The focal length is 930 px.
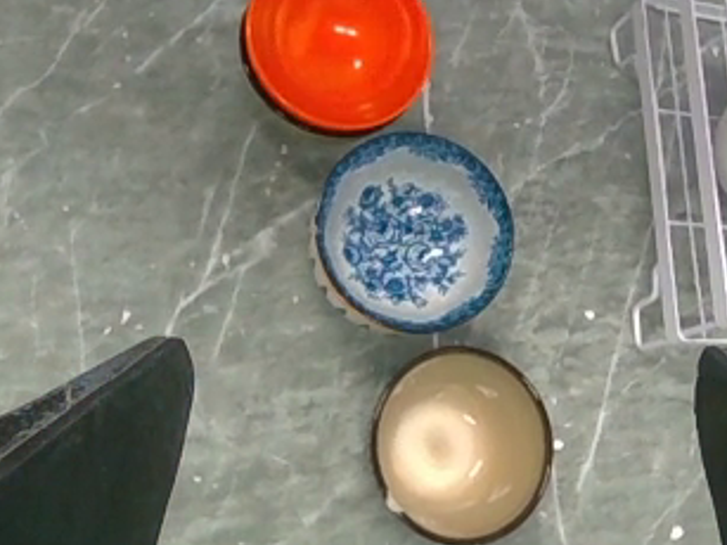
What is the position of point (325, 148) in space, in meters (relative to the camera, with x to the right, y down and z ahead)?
(-0.024, -0.082, 0.614)

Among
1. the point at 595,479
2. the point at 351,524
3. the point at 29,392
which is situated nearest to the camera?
the point at 29,392

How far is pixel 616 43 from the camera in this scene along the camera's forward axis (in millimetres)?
707

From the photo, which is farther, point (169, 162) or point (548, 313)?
point (548, 313)

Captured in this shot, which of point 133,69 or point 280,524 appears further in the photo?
point 133,69

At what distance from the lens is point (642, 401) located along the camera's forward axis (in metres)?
0.640

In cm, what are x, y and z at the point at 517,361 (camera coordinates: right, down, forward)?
(10.4, 5.9, 61.8)

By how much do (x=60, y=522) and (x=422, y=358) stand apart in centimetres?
43.4

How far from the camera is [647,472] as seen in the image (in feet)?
2.060

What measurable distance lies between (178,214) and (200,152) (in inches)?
1.67

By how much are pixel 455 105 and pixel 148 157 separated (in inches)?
8.46

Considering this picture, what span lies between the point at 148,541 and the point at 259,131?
48.5cm

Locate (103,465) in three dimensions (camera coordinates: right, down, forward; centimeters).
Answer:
(-3.2, 2.4, 12.0)

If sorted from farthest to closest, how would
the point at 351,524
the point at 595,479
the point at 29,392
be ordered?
the point at 595,479 → the point at 351,524 → the point at 29,392

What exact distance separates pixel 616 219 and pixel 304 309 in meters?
0.246

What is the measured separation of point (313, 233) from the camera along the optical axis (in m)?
0.541

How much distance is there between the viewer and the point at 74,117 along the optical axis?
570 mm

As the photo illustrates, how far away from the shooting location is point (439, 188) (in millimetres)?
579

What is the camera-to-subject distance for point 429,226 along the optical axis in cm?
58.5

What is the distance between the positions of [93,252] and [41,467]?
1.539 ft

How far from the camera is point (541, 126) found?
669mm

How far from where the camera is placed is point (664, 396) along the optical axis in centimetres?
64.6
